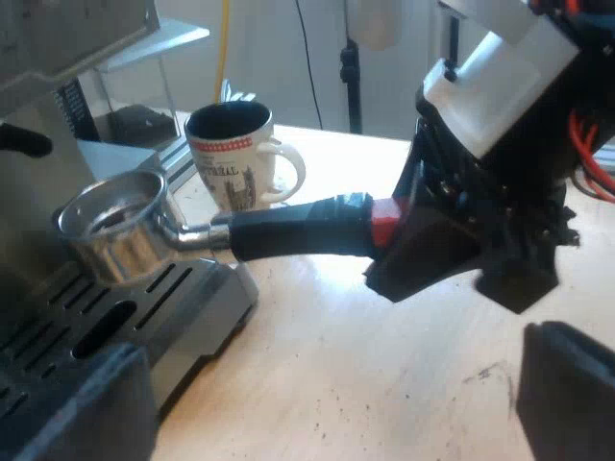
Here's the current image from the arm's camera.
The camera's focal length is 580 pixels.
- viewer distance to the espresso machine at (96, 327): 39 centimeters
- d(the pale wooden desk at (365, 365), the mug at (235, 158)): 21 centimeters
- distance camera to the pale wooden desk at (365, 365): 42 centimeters
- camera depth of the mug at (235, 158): 51 centimeters
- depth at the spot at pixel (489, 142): 22 centimeters
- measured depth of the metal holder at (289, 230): 29 centimeters
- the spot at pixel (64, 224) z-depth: 33 centimeters
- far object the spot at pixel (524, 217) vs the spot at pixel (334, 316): the spot at pixel (334, 316)
